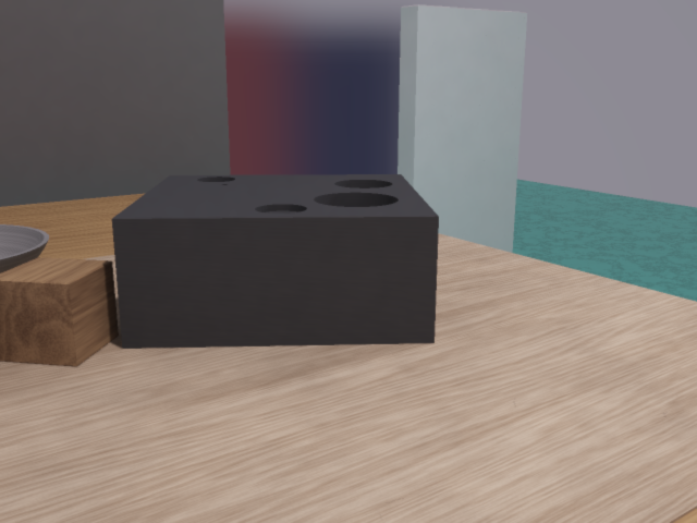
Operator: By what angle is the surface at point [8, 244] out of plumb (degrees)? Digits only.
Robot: 40
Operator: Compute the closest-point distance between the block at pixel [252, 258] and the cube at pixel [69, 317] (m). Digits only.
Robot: 0.006
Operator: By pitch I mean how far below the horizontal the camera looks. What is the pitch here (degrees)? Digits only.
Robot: 15
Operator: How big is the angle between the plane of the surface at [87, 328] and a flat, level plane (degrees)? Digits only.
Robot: 90
